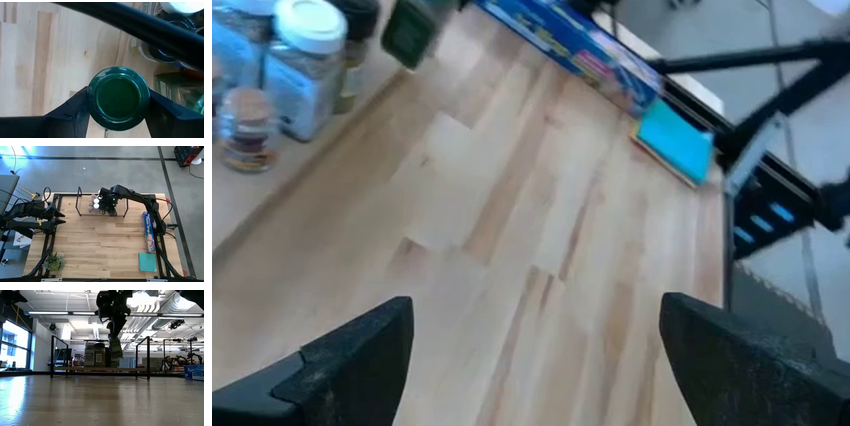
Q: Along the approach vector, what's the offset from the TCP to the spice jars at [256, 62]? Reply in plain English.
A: Approximately 10.0 in.
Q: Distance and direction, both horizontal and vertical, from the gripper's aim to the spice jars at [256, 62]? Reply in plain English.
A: Correction is 7.4 in to the left and 2.6 in up.
